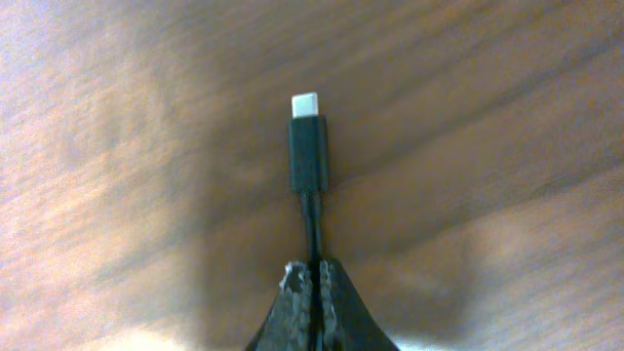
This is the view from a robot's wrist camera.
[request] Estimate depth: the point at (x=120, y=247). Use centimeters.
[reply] 11.0
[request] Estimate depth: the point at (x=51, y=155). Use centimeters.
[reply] 11.4
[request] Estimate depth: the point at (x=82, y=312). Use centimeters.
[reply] 11.1
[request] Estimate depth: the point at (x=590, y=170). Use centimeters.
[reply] 9.3
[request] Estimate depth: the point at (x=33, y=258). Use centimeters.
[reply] 11.3
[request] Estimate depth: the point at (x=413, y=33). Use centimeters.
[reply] 10.0
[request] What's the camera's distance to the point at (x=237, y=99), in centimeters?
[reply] 10.6
